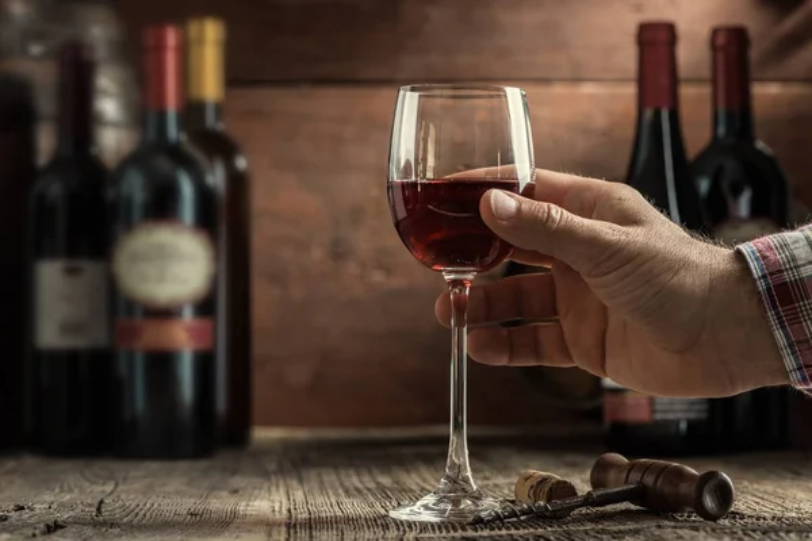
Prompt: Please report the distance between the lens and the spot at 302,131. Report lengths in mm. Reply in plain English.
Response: The depth of the spot at 302,131 is 1479 mm.

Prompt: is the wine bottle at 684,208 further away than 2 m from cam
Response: no

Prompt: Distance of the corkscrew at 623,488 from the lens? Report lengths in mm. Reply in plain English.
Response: The corkscrew at 623,488 appears at a camera distance of 951 mm.

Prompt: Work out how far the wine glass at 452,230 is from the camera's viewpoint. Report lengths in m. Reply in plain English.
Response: The depth of the wine glass at 452,230 is 0.967 m.

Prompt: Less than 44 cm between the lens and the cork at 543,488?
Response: no

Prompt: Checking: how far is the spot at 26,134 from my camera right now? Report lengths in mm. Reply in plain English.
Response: The distance between the lens and the spot at 26,134 is 1424 mm.

